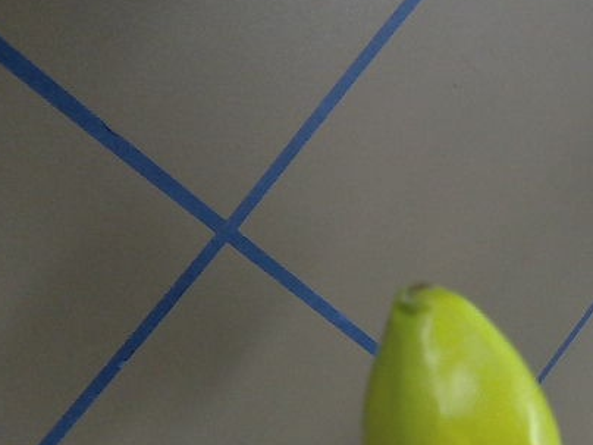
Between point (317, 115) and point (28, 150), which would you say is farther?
point (317, 115)

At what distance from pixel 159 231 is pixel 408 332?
0.295m

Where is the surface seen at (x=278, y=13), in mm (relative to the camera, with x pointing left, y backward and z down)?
(11, -405, -123)

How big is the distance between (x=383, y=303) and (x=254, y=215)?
141 millimetres

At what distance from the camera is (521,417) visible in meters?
0.126

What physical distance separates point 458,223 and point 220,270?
20.2cm

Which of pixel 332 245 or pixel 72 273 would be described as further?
pixel 332 245

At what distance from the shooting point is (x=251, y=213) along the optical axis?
0.440 metres

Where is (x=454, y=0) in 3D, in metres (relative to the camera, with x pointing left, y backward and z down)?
(-0.109, -0.464, -0.153)

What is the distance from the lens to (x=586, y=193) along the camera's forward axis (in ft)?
1.982

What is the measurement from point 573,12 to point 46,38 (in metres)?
0.390

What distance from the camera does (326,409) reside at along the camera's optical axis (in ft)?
1.735

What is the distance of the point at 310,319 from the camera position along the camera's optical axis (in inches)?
19.36

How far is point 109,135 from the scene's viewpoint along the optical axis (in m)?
0.382

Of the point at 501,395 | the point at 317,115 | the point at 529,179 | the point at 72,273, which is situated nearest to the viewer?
the point at 501,395

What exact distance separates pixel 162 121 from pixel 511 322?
379 mm

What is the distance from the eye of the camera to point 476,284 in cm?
56.9

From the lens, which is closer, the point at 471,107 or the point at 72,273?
the point at 72,273

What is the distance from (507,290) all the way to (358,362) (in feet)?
0.524

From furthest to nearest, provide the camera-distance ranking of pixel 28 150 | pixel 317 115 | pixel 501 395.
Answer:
pixel 317 115 > pixel 28 150 > pixel 501 395

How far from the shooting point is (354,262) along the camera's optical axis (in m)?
0.495

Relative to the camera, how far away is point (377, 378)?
0.141m

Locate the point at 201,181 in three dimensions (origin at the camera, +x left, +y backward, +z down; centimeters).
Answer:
(5.6, -41.6, -2.5)
